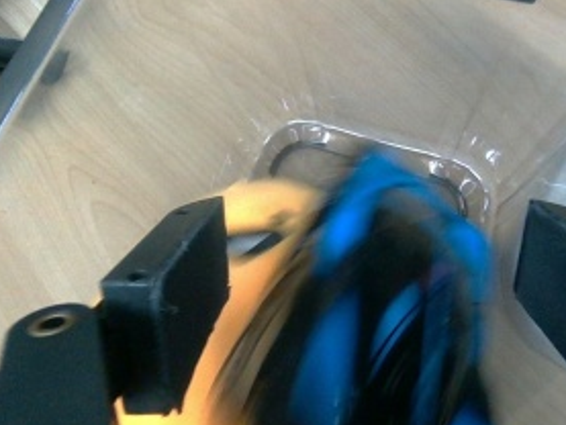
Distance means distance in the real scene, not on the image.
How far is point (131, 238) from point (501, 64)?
22.2 cm

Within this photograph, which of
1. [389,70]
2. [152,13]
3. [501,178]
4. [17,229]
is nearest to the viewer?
[501,178]

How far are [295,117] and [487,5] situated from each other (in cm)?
12.9

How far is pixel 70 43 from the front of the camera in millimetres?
298

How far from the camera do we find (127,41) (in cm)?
28.8

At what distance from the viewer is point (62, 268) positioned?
25.1 cm

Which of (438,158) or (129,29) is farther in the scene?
(129,29)

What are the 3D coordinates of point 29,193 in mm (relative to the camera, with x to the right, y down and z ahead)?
(-144, -11, 270)

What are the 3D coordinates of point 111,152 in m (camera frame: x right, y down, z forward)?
(-0.098, -0.035, 0.266)

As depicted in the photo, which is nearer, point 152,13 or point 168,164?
point 168,164

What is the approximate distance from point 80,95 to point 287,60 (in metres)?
0.129

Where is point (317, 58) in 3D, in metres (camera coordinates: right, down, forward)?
(0.021, -0.089, 0.256)

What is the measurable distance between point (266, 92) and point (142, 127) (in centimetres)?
7.6

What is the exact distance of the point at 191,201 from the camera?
0.246 meters

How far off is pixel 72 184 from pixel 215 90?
0.097 m

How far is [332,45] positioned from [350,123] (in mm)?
52

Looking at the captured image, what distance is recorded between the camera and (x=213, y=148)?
25.3cm

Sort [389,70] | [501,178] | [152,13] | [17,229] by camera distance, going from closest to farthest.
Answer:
[501,178]
[389,70]
[17,229]
[152,13]

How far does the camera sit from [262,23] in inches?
10.65

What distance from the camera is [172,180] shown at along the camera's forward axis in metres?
0.253

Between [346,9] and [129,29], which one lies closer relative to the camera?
[346,9]

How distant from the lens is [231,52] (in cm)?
27.0

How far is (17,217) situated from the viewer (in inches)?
10.51
